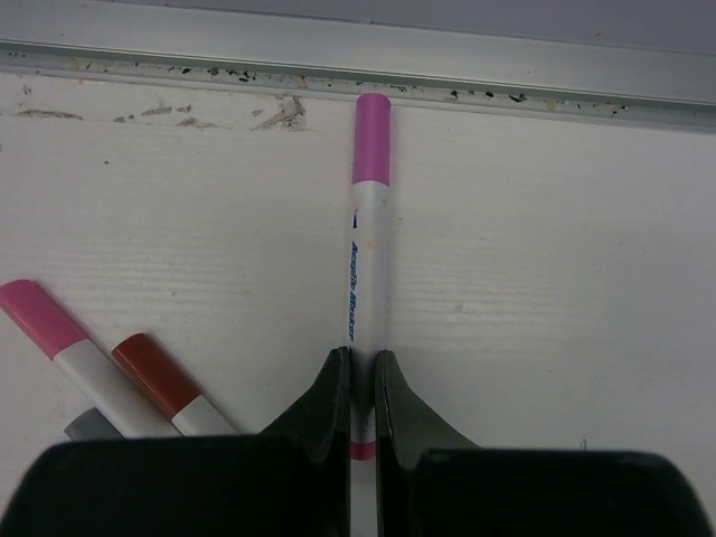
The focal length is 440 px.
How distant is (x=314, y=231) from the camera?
0.15 metres

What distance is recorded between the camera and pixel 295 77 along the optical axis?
0.522 feet

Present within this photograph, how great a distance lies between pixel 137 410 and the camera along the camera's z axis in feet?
0.48

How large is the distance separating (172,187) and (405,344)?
99 mm

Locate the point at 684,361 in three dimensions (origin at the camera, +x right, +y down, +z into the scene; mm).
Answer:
(114, 31, 157)

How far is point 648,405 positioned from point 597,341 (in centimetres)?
2.9

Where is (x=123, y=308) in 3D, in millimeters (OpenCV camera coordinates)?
(-85, 11, 152)

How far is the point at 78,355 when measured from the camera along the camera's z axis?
0.475 ft

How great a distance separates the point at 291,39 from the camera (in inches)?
6.18

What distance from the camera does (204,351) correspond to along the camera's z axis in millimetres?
152

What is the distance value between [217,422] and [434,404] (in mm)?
74

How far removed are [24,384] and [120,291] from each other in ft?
0.15

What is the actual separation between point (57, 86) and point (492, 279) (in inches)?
6.65

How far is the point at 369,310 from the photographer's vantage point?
143 mm

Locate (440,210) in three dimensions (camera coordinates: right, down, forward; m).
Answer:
(0.026, -0.023, 0.156)

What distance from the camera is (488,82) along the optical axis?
0.16m

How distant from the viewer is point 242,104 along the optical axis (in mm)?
155

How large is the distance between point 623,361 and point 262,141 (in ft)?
0.49
